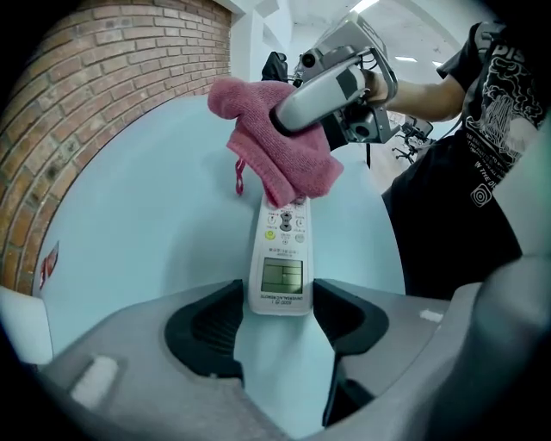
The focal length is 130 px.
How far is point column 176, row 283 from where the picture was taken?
~9.5 centimetres
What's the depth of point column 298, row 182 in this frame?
~10.3 centimetres
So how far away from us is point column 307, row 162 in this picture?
~9.5 centimetres
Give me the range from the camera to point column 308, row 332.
~9.1 centimetres
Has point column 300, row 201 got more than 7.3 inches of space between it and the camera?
nope
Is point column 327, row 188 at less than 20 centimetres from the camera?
yep
